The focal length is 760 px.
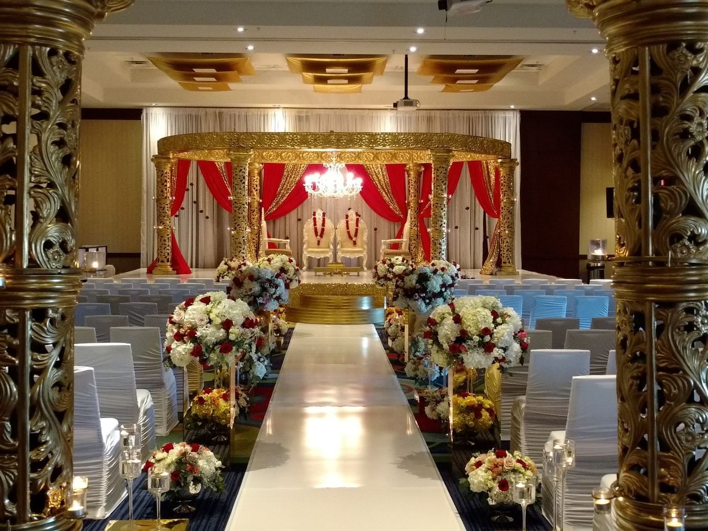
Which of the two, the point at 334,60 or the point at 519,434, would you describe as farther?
the point at 334,60

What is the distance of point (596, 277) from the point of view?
18.5 metres

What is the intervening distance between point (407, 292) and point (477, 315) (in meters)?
3.41

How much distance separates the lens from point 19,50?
2102mm

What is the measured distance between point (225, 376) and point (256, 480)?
1.97 m

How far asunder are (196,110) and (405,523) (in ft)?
54.4

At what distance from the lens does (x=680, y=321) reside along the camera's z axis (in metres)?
2.16

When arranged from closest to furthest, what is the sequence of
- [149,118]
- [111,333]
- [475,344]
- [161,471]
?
[161,471]
[475,344]
[111,333]
[149,118]

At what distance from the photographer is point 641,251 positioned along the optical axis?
2207mm

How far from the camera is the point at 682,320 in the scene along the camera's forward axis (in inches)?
84.9

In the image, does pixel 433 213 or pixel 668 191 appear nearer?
pixel 668 191

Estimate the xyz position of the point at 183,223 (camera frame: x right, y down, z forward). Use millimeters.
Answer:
(-4418, -1084, 19766)

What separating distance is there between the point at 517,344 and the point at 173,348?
2.24m

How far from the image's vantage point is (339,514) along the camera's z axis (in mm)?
4148

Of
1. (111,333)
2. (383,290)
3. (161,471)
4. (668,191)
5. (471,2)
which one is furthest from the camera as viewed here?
(383,290)

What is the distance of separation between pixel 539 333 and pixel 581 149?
14.8 metres

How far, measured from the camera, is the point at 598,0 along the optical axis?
227cm

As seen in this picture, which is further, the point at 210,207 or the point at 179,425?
the point at 210,207

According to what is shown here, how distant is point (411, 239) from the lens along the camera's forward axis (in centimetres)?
1659

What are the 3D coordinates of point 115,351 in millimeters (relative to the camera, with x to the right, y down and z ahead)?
(-1512, 543, 4816)

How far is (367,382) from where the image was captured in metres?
7.80

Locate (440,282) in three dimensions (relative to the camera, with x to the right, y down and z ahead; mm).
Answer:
(936, 184, 8227)

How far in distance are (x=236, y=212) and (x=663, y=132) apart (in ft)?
40.4
